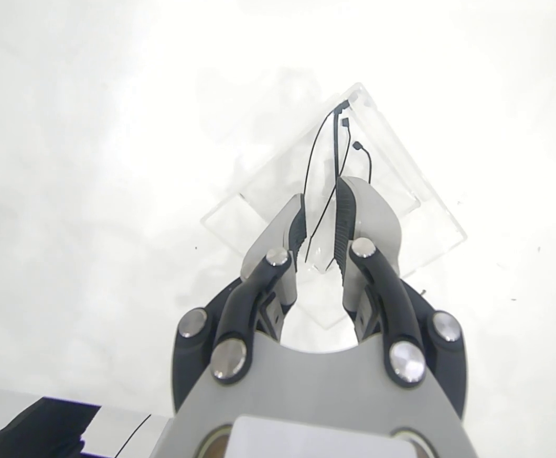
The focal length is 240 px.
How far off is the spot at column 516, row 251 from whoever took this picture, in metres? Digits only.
0.145
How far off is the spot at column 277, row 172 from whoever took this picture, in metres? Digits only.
0.141
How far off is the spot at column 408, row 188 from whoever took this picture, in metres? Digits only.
0.134
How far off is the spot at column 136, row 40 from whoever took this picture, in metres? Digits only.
0.118
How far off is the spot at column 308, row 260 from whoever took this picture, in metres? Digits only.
0.168
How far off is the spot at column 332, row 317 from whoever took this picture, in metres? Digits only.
0.192
